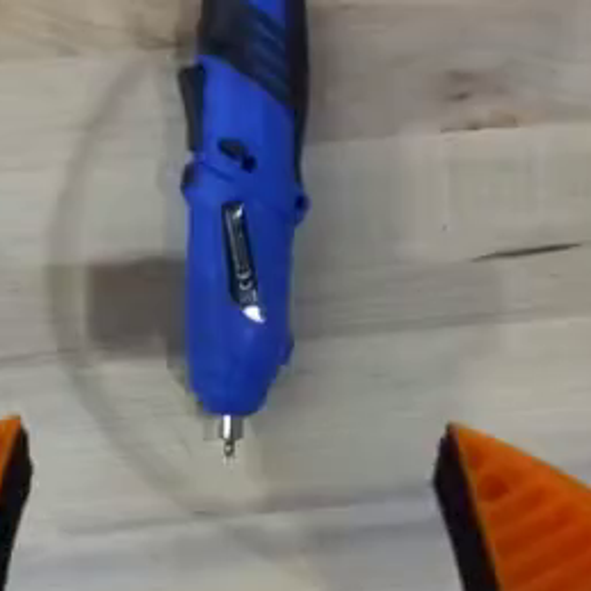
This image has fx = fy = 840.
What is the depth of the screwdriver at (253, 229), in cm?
36.1
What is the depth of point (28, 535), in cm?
42.3
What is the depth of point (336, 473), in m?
0.425
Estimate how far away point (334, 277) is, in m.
0.398
